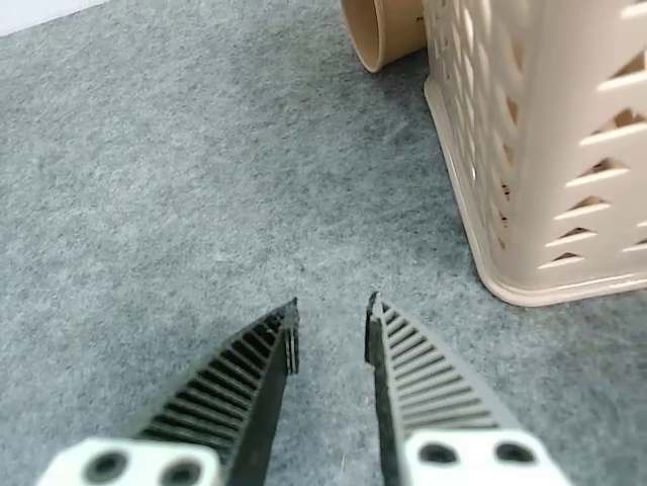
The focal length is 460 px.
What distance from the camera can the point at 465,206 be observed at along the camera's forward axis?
0.20 meters

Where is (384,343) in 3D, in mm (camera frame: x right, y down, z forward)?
(16, 25, 113)

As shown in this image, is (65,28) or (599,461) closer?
(599,461)

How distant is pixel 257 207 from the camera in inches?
9.31

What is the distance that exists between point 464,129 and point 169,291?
0.15m

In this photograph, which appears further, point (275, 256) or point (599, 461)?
point (275, 256)

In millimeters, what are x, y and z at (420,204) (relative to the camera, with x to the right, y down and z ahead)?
(47, -17, 213)

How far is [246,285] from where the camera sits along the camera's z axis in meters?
0.21

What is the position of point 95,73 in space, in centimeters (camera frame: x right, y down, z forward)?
(-17.0, -12.7, 34.7)

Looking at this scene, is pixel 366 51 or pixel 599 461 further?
pixel 366 51

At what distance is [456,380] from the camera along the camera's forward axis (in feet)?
0.32

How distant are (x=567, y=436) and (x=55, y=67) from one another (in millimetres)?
420

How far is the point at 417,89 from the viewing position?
0.25 metres

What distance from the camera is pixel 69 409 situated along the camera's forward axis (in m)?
0.20

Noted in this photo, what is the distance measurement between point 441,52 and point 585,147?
0.340 ft

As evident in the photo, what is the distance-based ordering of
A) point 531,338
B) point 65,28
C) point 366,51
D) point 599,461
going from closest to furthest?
point 599,461, point 531,338, point 366,51, point 65,28

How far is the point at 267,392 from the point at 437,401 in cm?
3.9

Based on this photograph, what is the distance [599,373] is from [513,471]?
110 mm

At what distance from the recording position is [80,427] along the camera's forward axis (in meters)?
0.20

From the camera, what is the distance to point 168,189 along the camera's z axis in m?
0.26

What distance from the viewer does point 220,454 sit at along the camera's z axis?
79 mm

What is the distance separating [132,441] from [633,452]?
14.9cm

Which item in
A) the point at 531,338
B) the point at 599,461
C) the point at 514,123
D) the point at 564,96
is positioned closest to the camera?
the point at 564,96
